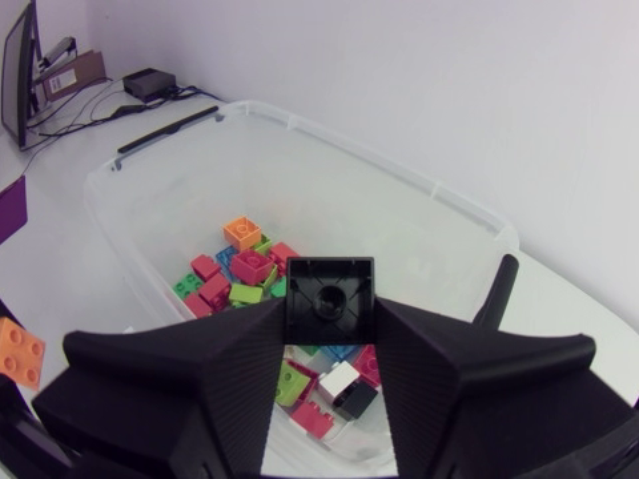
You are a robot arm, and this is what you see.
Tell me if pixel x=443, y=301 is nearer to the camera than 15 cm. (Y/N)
N

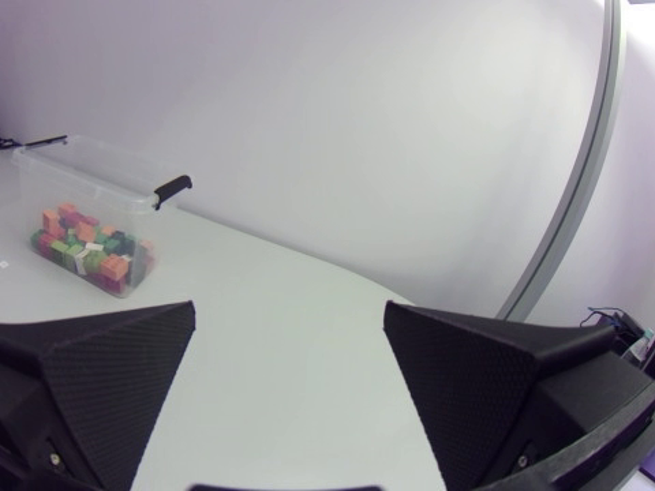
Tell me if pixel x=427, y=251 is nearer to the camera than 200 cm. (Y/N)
Y

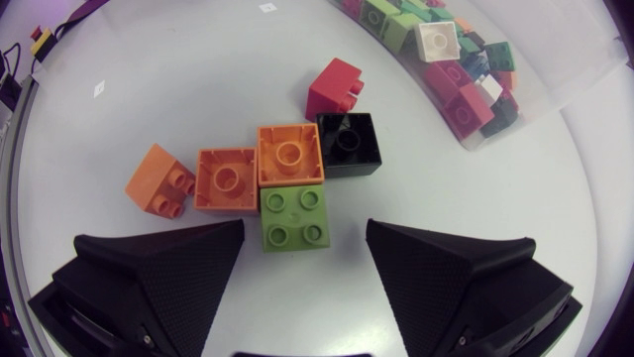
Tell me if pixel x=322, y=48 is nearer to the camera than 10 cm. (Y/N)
N

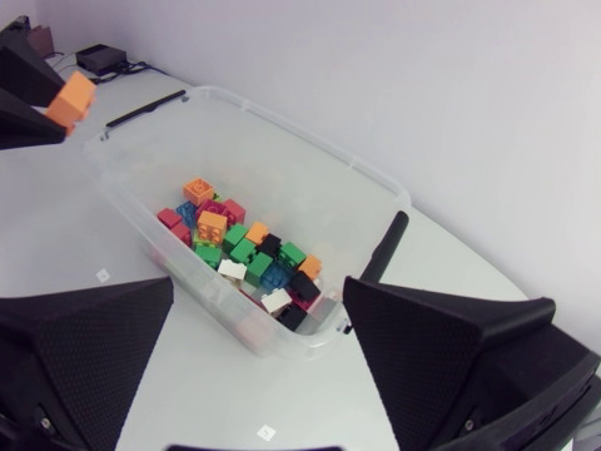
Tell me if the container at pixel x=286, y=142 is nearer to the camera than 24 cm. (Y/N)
N

